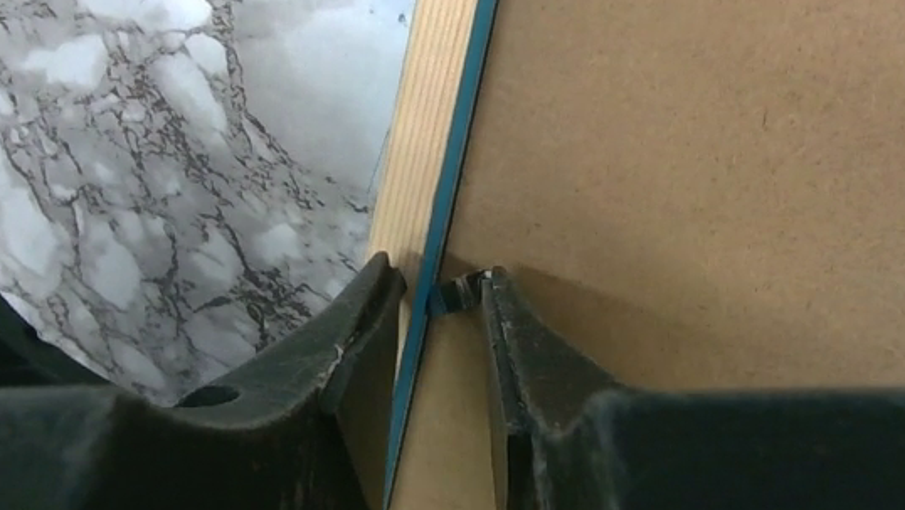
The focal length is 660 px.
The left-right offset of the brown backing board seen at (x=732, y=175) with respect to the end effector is 5.9 centimeters to the right.
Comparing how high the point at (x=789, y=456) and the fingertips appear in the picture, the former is lower.
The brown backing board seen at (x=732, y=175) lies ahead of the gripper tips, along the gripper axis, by 0.7 centimeters.
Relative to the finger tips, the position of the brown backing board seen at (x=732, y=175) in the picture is higher.
